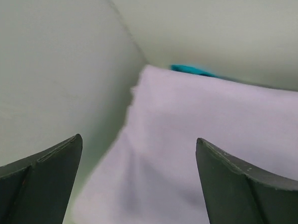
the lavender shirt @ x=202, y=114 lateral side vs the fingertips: right
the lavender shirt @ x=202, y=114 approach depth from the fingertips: 7 centimetres
